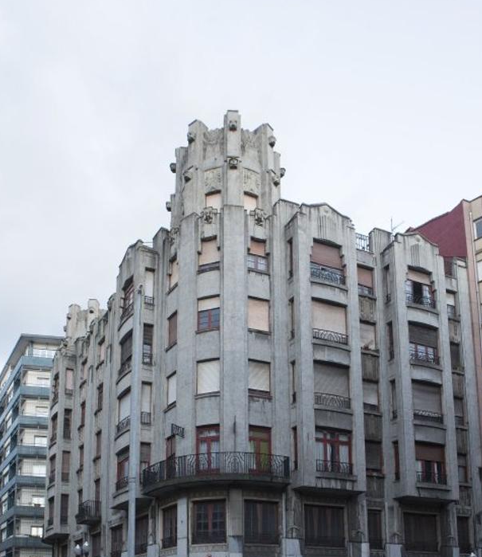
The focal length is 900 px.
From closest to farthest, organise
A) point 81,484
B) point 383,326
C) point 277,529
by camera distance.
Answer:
point 277,529
point 383,326
point 81,484

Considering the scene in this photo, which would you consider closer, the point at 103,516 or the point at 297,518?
the point at 297,518

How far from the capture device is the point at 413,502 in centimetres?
4638

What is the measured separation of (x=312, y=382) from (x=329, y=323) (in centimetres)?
377

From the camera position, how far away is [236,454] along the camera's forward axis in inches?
1649

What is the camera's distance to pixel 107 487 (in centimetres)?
5188

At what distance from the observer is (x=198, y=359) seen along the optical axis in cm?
4474

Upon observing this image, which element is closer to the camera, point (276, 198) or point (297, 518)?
point (297, 518)

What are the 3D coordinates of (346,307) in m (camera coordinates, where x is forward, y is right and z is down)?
(47.64, 5.56, 1.56)

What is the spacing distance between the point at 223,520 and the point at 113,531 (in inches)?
480

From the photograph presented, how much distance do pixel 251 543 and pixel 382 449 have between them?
947 cm

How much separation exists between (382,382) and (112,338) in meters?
17.2

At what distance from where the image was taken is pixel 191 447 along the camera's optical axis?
4304 centimetres

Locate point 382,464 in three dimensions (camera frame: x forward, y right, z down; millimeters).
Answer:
(46700, 7310, 9622)

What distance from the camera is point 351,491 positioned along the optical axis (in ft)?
143

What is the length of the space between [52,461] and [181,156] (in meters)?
26.9

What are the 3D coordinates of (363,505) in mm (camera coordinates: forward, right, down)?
(44760, 6096, 11282)

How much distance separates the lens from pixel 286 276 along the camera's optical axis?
155 feet

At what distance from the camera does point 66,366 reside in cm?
6682

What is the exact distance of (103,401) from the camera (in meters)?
55.6

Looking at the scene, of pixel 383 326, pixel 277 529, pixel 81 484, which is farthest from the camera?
pixel 81 484

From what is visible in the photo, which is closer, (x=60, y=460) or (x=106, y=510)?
(x=106, y=510)

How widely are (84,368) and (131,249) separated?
14.6 meters
